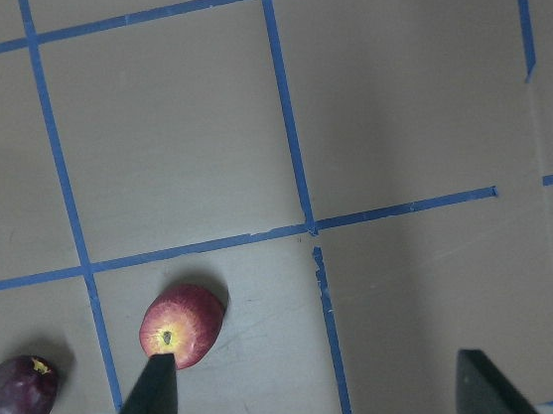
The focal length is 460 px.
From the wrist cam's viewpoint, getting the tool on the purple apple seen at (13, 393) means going down.
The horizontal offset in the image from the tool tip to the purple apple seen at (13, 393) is 10.5in left.
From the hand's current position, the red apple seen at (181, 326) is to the left.
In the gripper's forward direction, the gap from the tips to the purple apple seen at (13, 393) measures 10.2in.
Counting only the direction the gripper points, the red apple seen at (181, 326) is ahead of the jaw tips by 9.8in.
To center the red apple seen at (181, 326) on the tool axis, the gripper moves 4.0in left and 3.5in down.
